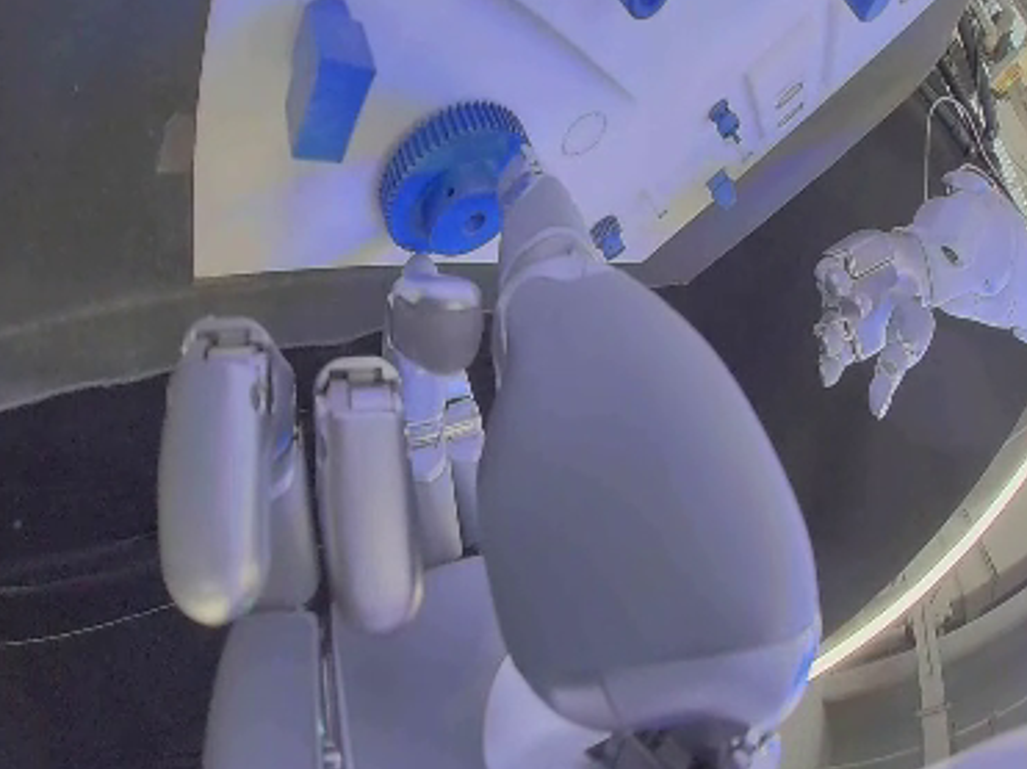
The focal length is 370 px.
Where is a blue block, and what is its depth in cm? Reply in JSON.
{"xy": [330, 56], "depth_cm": 5.6}
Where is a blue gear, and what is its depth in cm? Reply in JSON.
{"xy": [438, 192], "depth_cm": 11.9}
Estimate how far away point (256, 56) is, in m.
0.066
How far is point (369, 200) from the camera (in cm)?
12.9
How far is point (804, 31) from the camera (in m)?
0.149
